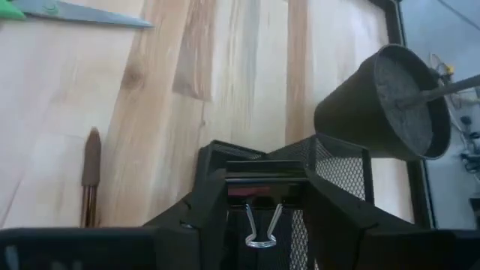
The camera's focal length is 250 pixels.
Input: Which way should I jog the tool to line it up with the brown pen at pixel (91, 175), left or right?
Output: left
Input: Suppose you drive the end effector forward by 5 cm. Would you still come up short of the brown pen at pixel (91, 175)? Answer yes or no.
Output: yes
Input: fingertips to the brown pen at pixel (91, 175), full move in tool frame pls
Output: 12.4 cm to the left / 3.6 cm down / 6.5 cm forward
